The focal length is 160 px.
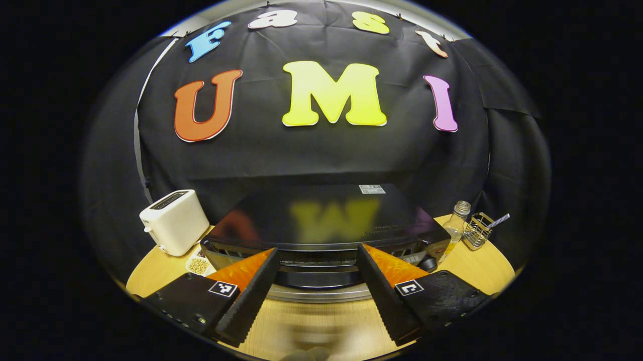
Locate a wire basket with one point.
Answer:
[477, 230]

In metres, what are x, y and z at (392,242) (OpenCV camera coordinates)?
(0.074, 0.068, 0.143)

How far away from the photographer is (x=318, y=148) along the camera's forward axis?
1.487 feet

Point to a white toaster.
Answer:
[173,220]

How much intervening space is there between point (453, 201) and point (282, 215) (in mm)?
750

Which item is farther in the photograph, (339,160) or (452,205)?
(452,205)

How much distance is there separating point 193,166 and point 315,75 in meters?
0.533

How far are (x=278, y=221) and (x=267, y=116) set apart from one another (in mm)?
377

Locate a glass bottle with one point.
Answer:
[454,228]

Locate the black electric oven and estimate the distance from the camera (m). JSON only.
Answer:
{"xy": [326, 215], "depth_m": 0.203}

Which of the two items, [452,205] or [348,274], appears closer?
[348,274]

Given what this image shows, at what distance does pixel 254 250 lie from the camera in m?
0.142

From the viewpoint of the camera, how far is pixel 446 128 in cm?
44.2

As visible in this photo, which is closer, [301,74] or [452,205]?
[301,74]

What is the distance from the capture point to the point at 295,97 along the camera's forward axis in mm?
412

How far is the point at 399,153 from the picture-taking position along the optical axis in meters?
0.471

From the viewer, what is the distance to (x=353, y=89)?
1.372 feet

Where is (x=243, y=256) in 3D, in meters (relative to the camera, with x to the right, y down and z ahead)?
(-0.085, 0.092, 0.148)

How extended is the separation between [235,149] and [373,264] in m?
0.484

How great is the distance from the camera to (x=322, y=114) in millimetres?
431

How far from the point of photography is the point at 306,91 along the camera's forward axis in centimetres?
41.0
